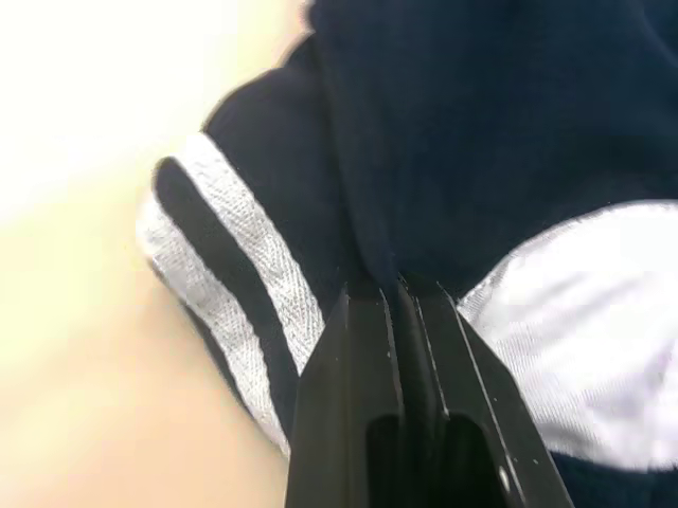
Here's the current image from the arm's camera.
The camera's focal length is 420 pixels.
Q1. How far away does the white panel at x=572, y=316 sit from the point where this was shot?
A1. Estimated at 97 mm.

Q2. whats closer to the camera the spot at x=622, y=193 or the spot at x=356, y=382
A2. Should be the spot at x=356, y=382.

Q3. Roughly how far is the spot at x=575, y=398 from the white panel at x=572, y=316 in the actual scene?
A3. Roughly 18 mm.

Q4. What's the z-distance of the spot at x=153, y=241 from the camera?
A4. 101 mm.

